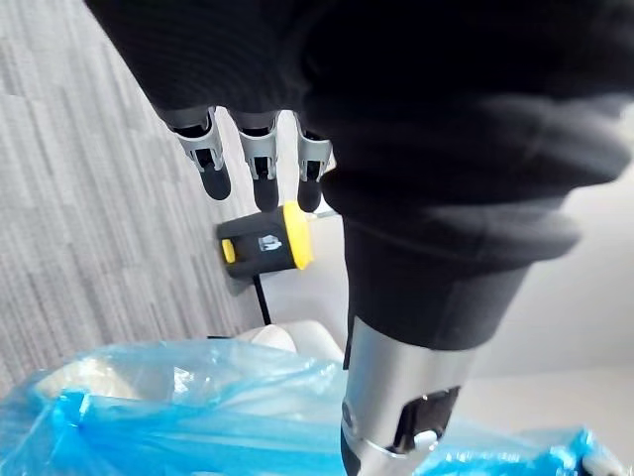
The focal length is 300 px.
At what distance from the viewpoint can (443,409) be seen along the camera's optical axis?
7.9 centimetres

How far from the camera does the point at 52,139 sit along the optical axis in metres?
0.78

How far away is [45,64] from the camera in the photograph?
0.78 m

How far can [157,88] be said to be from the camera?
0.07 meters

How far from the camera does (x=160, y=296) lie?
3.435ft

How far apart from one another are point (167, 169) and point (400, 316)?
134.1cm

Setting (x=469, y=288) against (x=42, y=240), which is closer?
(x=469, y=288)

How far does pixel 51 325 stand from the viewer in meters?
0.70

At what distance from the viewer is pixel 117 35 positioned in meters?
0.06

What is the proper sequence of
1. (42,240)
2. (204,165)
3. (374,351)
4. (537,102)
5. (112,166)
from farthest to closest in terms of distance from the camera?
(112,166) → (42,240) → (204,165) → (374,351) → (537,102)

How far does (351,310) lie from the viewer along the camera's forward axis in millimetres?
78

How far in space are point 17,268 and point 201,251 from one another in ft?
2.23

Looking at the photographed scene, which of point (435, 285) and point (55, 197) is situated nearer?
point (435, 285)

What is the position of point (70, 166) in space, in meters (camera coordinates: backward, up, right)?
(-0.813, 0.222, -0.686)

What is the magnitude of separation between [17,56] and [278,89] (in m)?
1.08

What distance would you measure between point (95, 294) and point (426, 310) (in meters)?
1.00

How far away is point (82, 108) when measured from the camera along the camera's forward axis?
34.49 inches

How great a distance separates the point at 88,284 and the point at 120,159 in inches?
16.55

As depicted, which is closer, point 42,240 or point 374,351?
point 374,351

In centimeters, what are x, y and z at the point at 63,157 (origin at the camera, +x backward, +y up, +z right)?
(-79.9, 24.2, -69.4)

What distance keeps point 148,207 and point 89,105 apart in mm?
338

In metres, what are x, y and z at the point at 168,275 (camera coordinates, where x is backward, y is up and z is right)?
(-1.098, -0.100, -0.567)

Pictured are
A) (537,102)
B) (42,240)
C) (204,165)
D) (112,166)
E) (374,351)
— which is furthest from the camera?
(112,166)
